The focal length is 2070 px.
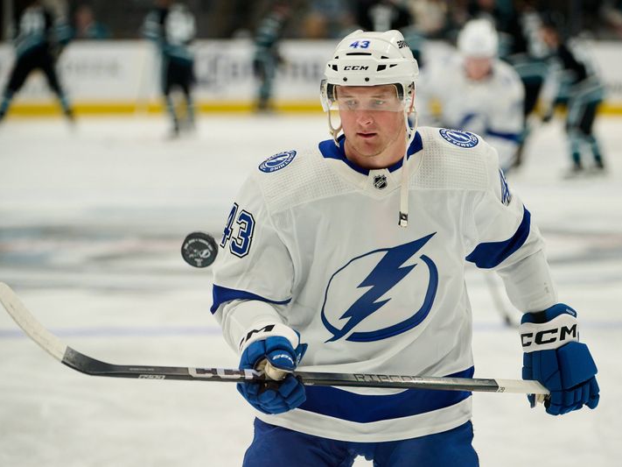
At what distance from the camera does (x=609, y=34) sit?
26305 mm

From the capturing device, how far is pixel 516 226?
3.90m

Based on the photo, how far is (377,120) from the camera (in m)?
3.62

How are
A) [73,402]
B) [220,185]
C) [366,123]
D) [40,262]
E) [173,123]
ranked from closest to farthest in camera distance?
[366,123], [73,402], [40,262], [220,185], [173,123]

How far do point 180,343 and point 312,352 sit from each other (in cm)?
448

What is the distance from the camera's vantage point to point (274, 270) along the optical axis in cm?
366

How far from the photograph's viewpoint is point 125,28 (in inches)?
1057

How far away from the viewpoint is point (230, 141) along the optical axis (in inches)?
873

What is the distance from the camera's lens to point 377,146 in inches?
143

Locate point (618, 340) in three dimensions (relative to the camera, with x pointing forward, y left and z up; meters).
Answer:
(8.28, -1.23, -0.43)

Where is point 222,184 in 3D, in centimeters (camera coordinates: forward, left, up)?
(1682, 72, 40)

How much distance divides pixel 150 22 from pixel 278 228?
19725 millimetres

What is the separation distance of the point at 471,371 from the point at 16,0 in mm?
22799

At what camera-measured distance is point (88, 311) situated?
9.17 meters

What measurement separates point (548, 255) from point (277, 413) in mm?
8055

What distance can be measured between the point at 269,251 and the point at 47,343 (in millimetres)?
426

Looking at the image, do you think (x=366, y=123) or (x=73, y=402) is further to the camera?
(x=73, y=402)

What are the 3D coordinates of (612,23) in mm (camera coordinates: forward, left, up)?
(26664, -3894, 2709)

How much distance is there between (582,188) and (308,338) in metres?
13.0

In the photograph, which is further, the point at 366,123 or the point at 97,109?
the point at 97,109

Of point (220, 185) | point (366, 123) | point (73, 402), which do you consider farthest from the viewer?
point (220, 185)

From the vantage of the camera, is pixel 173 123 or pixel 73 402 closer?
pixel 73 402

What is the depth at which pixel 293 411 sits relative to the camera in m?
3.75
